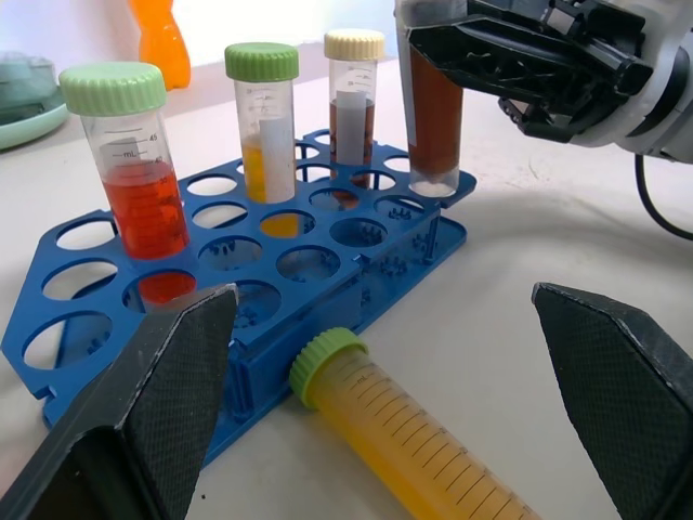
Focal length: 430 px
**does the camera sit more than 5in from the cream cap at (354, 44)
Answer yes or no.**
yes

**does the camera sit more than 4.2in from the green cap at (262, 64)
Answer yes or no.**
yes

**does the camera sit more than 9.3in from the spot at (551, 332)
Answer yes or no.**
no

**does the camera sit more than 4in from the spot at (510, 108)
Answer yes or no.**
yes

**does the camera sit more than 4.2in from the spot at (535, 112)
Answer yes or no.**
yes

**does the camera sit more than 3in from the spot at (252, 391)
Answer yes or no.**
yes

